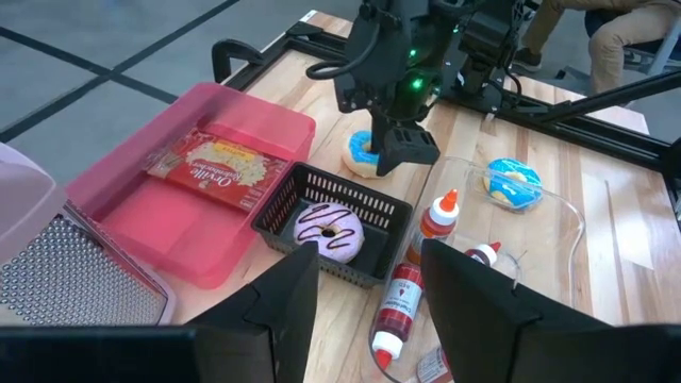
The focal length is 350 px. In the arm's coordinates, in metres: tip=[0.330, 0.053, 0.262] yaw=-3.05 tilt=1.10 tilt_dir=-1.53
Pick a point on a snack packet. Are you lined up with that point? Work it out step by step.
Snack packet: at (214, 168)
Going straight down, the gripper lands: below the picture
Gap right in the picture ≈ -0.159 m
Gap up in the picture ≈ 0.279 m
Picture right, in the arm's axes = (cos(yaw), sin(yaw)) = (cos(-3.05), sin(-3.05)) = (-0.996, -0.091)
Picture up, in the arm's axes = (-sin(yaw), cos(yaw)) = (0.091, -0.996)
Move = gap right × picture right + gap up × picture up = -0.159 × (-0.996, -0.091) + 0.279 × (0.091, -0.996) = (0.184, -0.263) m
Goal = tip + move = (0.330, 0.053) + (0.184, -0.263) = (0.514, -0.210) m
Length of the move = √(0.184² + (-0.263)²) = 0.321 m
Lined up (within 0.02 m)? 0.321 ≥ 0.02, so no
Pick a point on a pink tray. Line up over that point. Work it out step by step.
Pink tray: at (181, 226)
Going straight down, the gripper lands: below the picture
Gap right in the picture ≈ -0.181 m
Gap up in the picture ≈ 0.194 m
Picture right, in the arm's axes = (cos(yaw), sin(yaw)) = (cos(-3.05), sin(-3.05)) = (-0.996, -0.091)
Picture up, in the arm's axes = (-sin(yaw), cos(yaw)) = (0.091, -0.996)
Move = gap right × picture right + gap up × picture up = -0.181 × (-0.996, -0.091) + 0.194 × (0.091, -0.996) = (0.198, -0.177) m
Goal = tip + move = (0.330, 0.053) + (0.198, -0.177) = (0.528, -0.124) m
Length of the move = √(0.198² + (-0.177)²) = 0.266 m
Already lined up (within 0.02 m)? 0.266 ≥ 0.02, so no
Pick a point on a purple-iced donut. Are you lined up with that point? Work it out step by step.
Purple-iced donut: at (328, 231)
Going straight down, the gripper lands: below the picture
Gap right in the picture ≈ -0.002 m
Gap up in the picture ≈ 0.188 m
Picture right, in the arm's axes = (cos(yaw), sin(yaw)) = (cos(-3.05), sin(-3.05)) = (-0.996, -0.091)
Picture up, in the arm's axes = (-sin(yaw), cos(yaw)) = (0.091, -0.996)
Move = gap right × picture right + gap up × picture up = -0.002 × (-0.996, -0.091) + 0.188 × (0.091, -0.996) = (0.019, -0.187) m
Goal = tip + move = (0.330, 0.053) + (0.019, -0.187) = (0.349, -0.134) m
Length of the move = √(0.019² + (-0.187)²) = 0.188 m
Lined up (within 0.02 m)? 0.188 ≥ 0.02, so no
